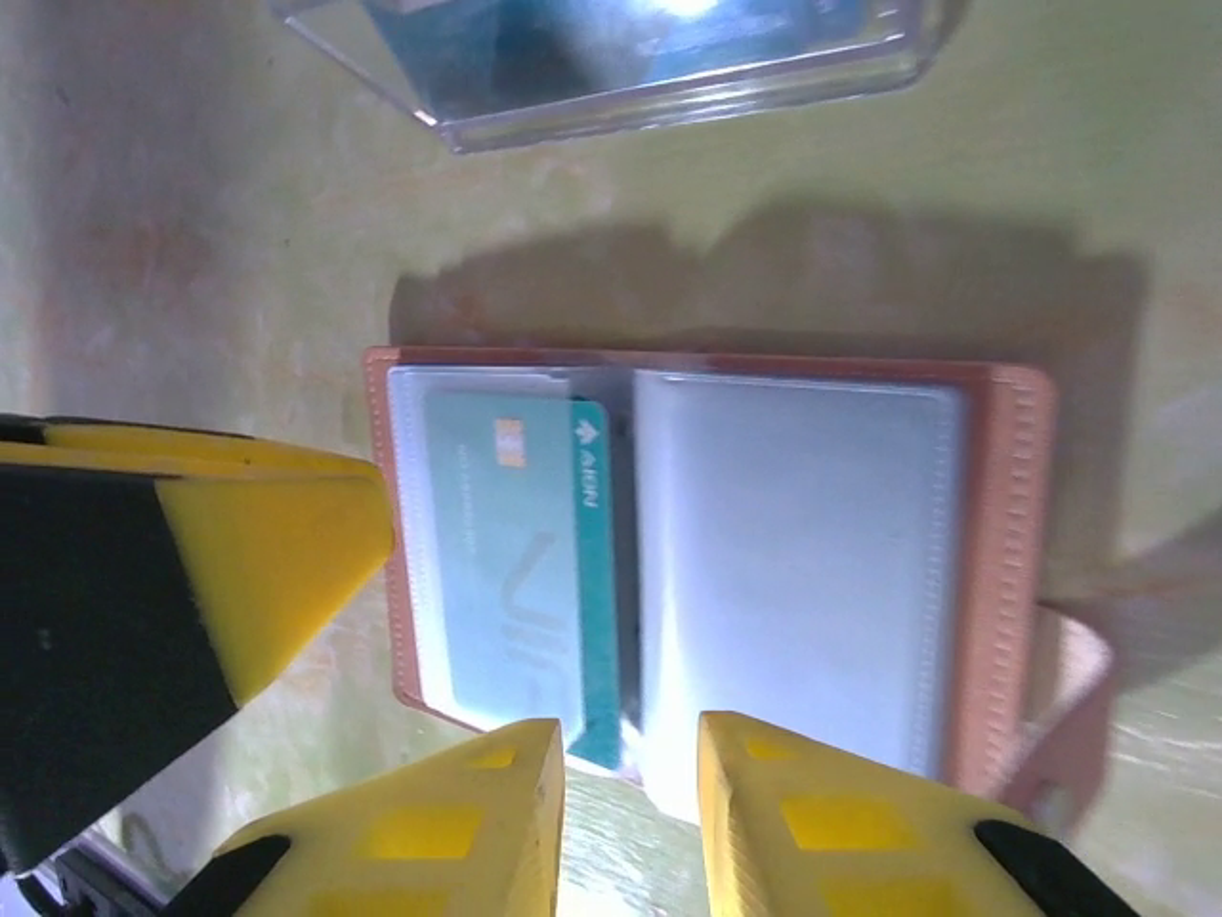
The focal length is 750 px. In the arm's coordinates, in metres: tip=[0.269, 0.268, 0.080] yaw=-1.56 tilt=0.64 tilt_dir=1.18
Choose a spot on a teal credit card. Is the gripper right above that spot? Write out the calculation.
Teal credit card: pixel (512, 574)
Where the gripper would land: (796, 606)
Error right in the picture ≈ -0.069 m
Error up in the picture ≈ -0.006 m (measured parallel to the ground, though from here the point appears above the landing spot)
Picture right, in the arm's axes = (cos(yaw), sin(yaw)) = (cos(-1.56), sin(-1.56)) = (0.011, -1.000)
Picture up, in the arm's axes = (-sin(yaw), cos(yaw)) = (1.000, 0.011)
Move = error right × picture right + error up × picture up = -0.069 × (0.011, -1.000) + (-0.006) × (1.000, 0.011) = (-0.007, 0.069) m
Target = tip + move = (0.269, 0.268) + (-0.007, 0.069) = (0.262, 0.337) m
Length of the move = √((-0.007)² + 0.069²) = 0.069 m
Lined up (within 0.02 m)? 0.069 ≥ 0.02, so no
